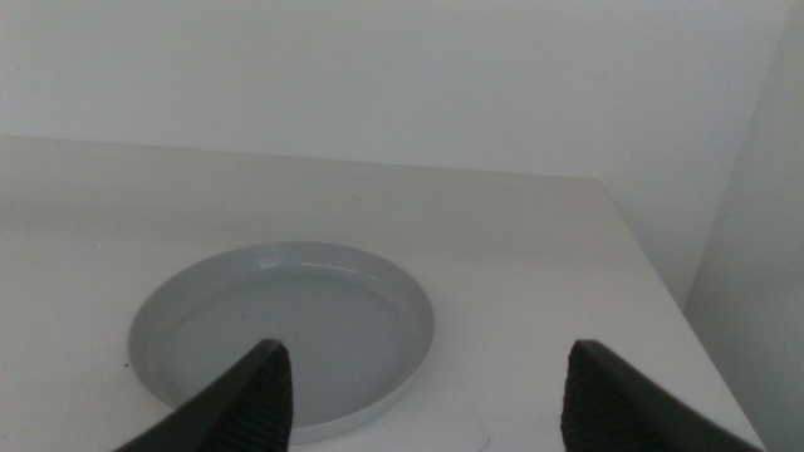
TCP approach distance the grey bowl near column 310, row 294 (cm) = 27.7
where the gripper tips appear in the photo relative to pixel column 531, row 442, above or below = above
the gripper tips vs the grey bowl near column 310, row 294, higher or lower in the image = lower
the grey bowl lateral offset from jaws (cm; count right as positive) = -7.6
